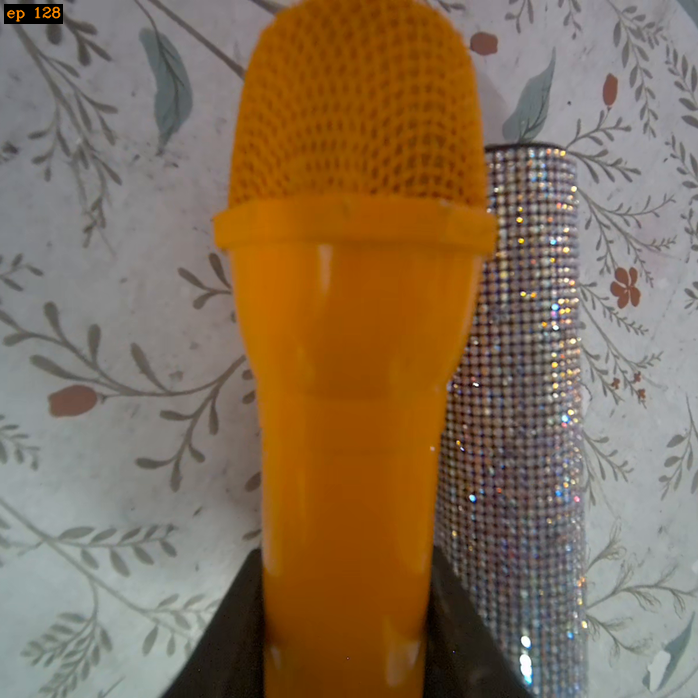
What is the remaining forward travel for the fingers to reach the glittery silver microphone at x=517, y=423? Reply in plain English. 1.4 centimetres ahead.
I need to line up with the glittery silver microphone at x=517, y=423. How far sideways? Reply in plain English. From here, 4.0 centimetres to the right.
